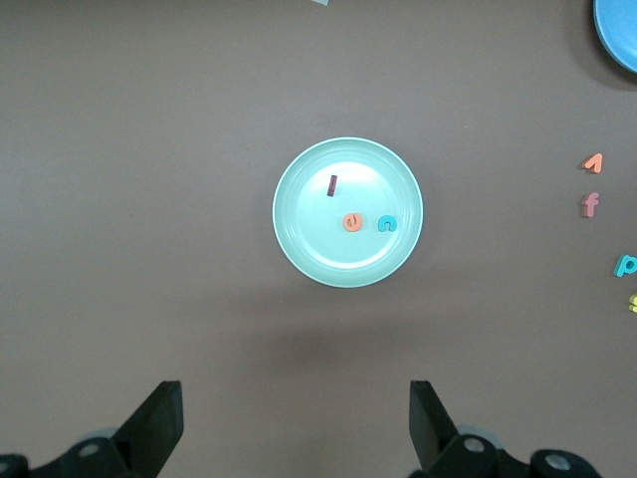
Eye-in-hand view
In this image, the depth of the point at <549, 294> is roughly 0.539 m.
Measured point to point, the point at <549, 294> and the point at <214, 117> are 0.526 m apart.
The distance between the camera and the point at <203, 424> comes out to 0.570 m.
The estimated distance from the point at <97, 360> to the point at <203, 416> is 0.176 m.
The distance between the camera and the point at <214, 117> comes out to 0.520 m.
The estimated depth of the point at <207, 186> from the camera is 0.531 m.
The camera depth at the point at <97, 360> is 0.562 m.
Seen from the camera, the point at <203, 416> lies at a depth of 0.568 m.
